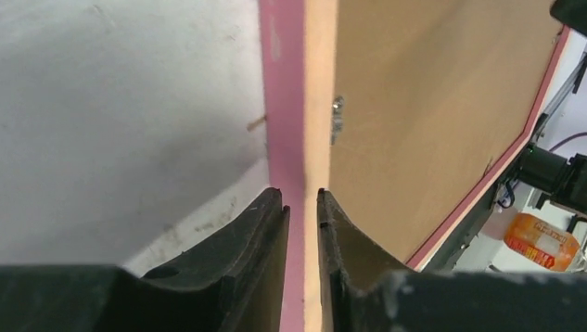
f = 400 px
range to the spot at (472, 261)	77.0 cm
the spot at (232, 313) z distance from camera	6.3 cm
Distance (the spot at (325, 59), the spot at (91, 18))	7.2 cm
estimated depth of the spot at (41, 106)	9.5 cm
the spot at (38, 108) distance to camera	9.4 cm
